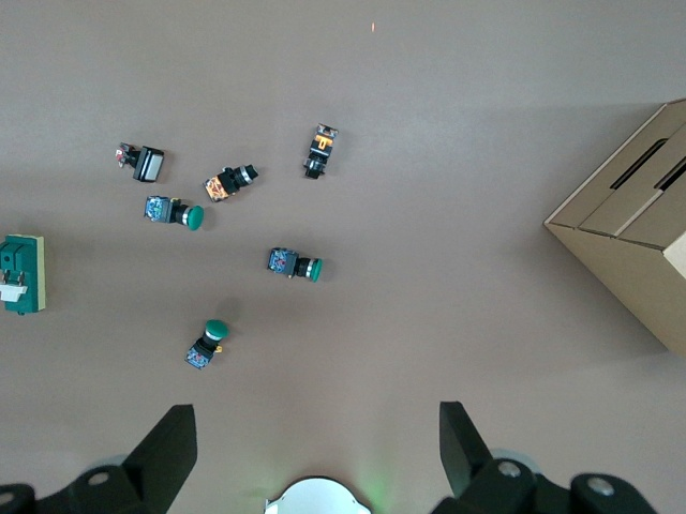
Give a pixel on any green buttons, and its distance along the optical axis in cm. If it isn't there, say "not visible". (292, 265), 63.0 cm
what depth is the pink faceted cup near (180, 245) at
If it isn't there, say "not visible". not visible
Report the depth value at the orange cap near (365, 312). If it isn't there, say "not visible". not visible
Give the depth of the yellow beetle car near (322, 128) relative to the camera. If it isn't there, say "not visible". not visible
